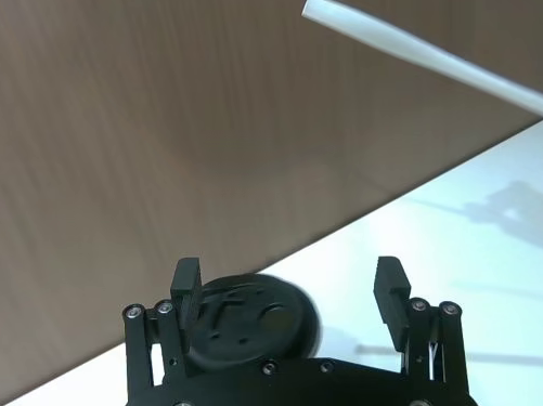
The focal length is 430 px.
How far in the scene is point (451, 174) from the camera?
578 mm

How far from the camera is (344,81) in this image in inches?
17.35

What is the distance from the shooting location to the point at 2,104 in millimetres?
288

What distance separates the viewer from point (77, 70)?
0.305 metres

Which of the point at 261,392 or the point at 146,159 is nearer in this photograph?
the point at 261,392

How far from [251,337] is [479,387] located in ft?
0.605

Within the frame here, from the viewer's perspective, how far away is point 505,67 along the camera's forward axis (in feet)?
1.910

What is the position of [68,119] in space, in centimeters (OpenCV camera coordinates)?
(-15.1, -6.2, 31.4)

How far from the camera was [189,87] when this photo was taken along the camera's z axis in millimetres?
354

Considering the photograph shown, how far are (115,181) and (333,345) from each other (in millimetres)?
228

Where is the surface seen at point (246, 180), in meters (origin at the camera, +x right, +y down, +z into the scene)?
(-0.024, -0.023, 0.418)

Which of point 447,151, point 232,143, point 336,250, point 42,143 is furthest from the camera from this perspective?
point 447,151

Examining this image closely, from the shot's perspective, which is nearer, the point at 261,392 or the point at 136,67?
the point at 261,392

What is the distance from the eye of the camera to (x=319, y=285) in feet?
1.430

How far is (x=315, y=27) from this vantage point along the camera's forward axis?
399 millimetres

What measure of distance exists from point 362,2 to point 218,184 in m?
0.232

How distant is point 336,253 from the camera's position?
1.555ft

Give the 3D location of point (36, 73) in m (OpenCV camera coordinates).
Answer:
(-0.164, -0.091, 0.292)

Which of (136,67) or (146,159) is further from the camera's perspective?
(146,159)

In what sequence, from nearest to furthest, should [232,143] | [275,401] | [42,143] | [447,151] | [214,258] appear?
[275,401], [42,143], [232,143], [214,258], [447,151]

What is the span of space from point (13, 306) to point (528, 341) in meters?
0.407

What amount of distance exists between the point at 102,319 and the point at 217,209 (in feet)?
0.468

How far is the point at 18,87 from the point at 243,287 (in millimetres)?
206
